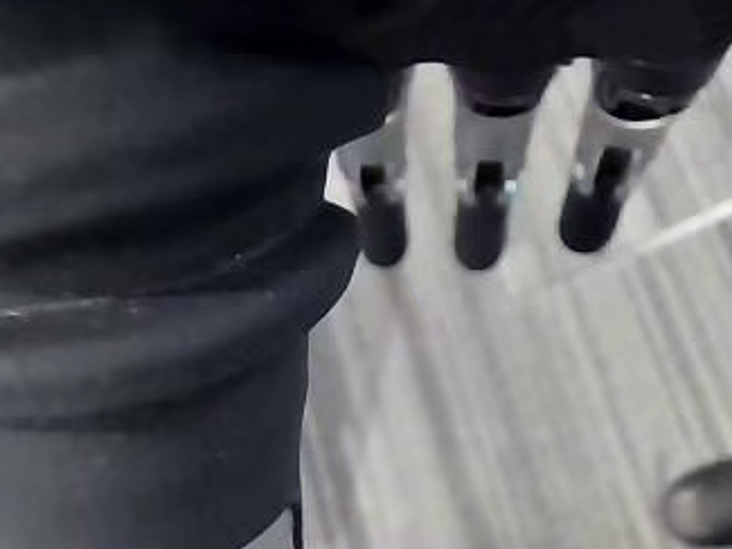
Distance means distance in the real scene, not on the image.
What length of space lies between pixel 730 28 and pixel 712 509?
1.707 feet

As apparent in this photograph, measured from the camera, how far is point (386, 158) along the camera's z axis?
14.2 cm

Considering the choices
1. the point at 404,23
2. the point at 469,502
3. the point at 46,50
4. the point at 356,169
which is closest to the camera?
the point at 46,50

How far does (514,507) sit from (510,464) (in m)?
0.04

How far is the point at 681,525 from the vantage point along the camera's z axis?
0.51 m

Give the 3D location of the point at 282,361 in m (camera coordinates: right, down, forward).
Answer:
(-0.008, 0.008, 0.063)

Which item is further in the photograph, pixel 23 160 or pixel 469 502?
pixel 469 502

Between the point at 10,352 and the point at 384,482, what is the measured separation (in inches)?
26.61

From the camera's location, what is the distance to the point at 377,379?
2.379ft

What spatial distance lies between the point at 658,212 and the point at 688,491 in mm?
252

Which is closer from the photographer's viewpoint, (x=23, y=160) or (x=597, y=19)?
(x=23, y=160)

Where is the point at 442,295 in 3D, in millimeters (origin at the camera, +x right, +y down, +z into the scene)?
(80, 24, 701)

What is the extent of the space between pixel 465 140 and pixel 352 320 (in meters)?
0.62

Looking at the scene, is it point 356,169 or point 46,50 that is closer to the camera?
point 46,50

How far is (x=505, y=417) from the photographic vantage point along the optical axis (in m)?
0.63

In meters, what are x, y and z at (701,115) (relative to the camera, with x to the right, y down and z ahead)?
(0.309, -0.147, 0.604)

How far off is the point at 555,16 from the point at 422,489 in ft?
2.11

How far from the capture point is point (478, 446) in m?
0.64

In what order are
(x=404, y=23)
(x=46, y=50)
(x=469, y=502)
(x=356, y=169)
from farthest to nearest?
(x=469, y=502) > (x=356, y=169) > (x=404, y=23) > (x=46, y=50)

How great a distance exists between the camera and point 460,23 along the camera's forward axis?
0.07 metres

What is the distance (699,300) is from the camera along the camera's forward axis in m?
0.56

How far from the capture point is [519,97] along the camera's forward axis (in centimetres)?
11.9

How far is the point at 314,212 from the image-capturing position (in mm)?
64
